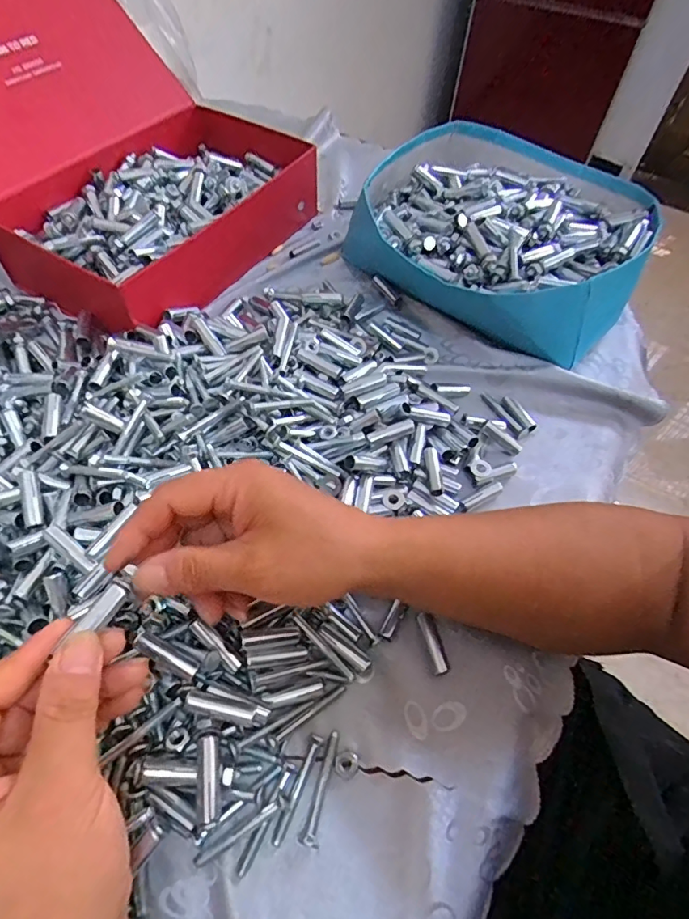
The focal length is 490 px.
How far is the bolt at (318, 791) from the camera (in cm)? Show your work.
Opposite edges: (332, 731), (306, 846)
Actual size ~ 6.7 cm
Size in the image = sqrt((332 - 306)**2 + (846 - 731)**2) = 118 px
Depth = focal length * actual size / size in the image = 490 * 6.7 / 118 = 27.8 cm
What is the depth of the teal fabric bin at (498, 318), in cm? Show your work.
Opposite edges: (367, 178), (634, 291)
Actual size ~ 30.8 cm
Size in the image = sqrt((634 - 367)**2 + (291 - 178)**2) = 290 px
Depth = focal length * actual size / size in the image = 490 * 30.8 / 290 = 52.0 cm
